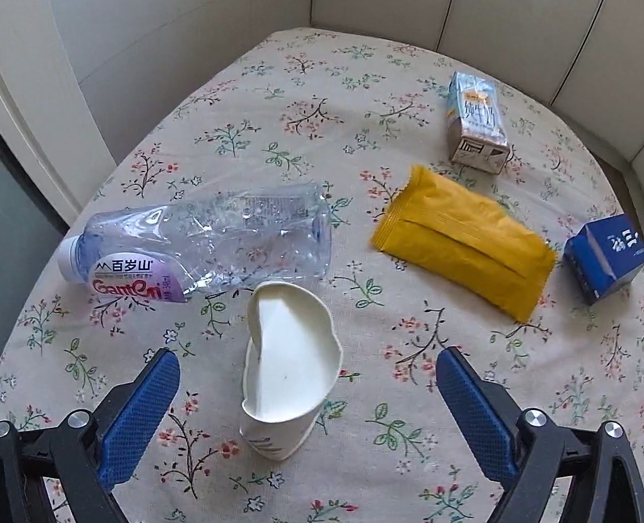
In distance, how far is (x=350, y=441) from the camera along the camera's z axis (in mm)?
155

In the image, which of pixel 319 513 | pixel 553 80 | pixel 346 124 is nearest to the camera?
pixel 319 513

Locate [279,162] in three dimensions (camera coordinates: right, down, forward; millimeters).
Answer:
(-33, -79, 246)

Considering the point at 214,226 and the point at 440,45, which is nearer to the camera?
the point at 214,226

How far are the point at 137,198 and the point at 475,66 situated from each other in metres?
0.962

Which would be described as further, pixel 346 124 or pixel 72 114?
pixel 346 124

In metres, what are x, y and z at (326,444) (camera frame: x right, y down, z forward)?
(0.003, 0.098, 0.153)

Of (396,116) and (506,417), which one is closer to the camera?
(506,417)

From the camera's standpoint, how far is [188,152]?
9.65 inches

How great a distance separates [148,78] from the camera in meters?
0.364

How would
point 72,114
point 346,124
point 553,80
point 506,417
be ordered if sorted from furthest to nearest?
point 553,80 → point 346,124 → point 72,114 → point 506,417

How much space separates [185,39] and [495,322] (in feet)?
1.841

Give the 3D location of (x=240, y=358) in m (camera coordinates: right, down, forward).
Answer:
(-0.046, 0.055, 0.172)

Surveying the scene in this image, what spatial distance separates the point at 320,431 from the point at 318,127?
0.236 metres

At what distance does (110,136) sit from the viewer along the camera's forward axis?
1.135 feet

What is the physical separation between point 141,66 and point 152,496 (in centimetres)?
48.9

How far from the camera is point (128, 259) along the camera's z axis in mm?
149

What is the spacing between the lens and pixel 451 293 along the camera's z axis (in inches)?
7.95

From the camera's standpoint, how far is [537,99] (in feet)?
2.407

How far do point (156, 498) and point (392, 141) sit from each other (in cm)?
31.7

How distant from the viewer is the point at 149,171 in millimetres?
234

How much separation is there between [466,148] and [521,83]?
807 millimetres

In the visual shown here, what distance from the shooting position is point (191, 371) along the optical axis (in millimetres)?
165
